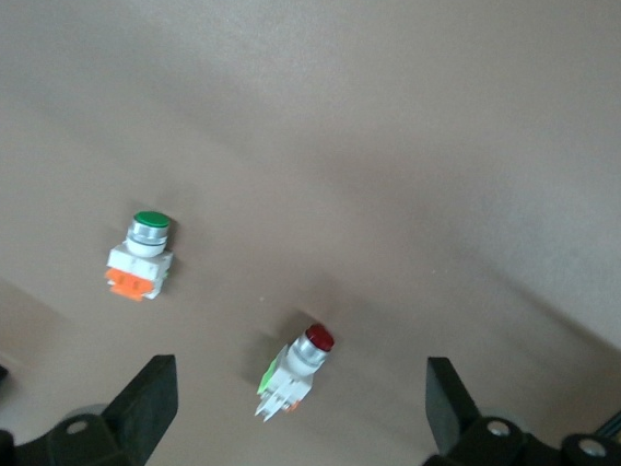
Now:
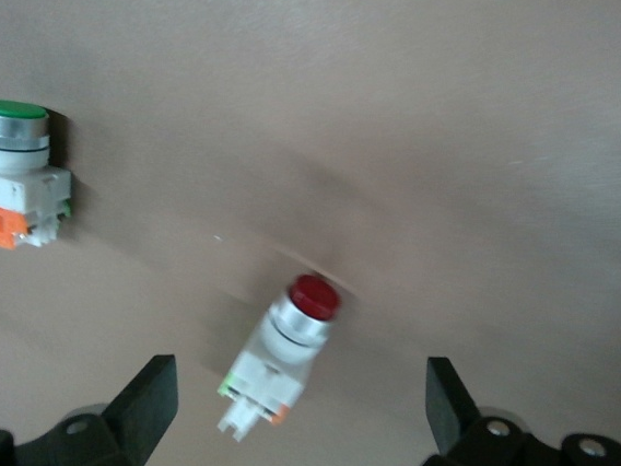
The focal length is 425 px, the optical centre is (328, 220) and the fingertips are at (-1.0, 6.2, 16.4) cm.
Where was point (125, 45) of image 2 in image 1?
[221, 187]
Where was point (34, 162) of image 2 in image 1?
[159, 250]
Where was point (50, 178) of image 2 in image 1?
[165, 259]
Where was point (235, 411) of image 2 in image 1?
[268, 403]
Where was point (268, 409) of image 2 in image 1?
[287, 402]
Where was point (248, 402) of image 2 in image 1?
[276, 397]
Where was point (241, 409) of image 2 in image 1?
[271, 401]
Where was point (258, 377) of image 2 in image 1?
[285, 383]
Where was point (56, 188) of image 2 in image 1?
[165, 264]
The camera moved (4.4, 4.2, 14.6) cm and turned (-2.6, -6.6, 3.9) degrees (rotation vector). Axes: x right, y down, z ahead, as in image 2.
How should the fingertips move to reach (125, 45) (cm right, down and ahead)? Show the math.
In image 1: (221, 187)
Lens distortion: small
Corrected for the turn = (221, 187) rotated by (2.6, 6.6, -3.9) degrees = (269, 174)
Parallax in x = 269 − 125 = 144 px
Pixels from centre = 269 − 328 = -59 px
Depth = (focal length × move right − pixels from centre × move ahead) ÷ parallax = (425 × 4.4 − (-59) × 14.6) ÷ 144 = (1870 − (-861.4)) ÷ 144 = 2731.4 ÷ 144 = 19.0 cm
Right of the camera = (x − centre x) × depth ÷ focal length = (125 − 328) × 19.0 ÷ 425 = -9.1 cm
Down from the camera = (y − centre y) × depth ÷ focal length = (45 − 220) × 19.0 ÷ 425 = -7.8 cm
Offset = (right, down, depth) − fingertips = (-9.1, -7.8, 19.0) − (-1.0, 6.2, 16.4) = (-8.1, -14.0, 2.6) cm
Is that point where the fingertips would close? no
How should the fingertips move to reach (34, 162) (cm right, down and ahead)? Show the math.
In image 1: (159, 250)
Lens distortion: small
Corrected for the turn = (159, 250) rotated by (2.6, 6.6, -3.9) degrees = (215, 239)
Parallax in x = 215 − 34 = 181 px
Pixels from centre = 215 − 328 = -113 px
Depth = (focal length × move right − pixels from centre × move ahead) ÷ parallax = (425 × 4.4 − (-113) × 14.6) ÷ 181 = (1870 − (-1649.8)) ÷ 181 = 3519.8 ÷ 181 = 19.4 cm
Right of the camera ≈ -13.6 cm
Down from the camera ≈ -2.7 cm
Offset = (right, down, depth) − fingertips = (-13.6, -2.7, 19.4) − (-1.0, 6.2, 16.4) = (-12.6, -8.9, 3.0) cm
Is that point where the fingertips would close? no
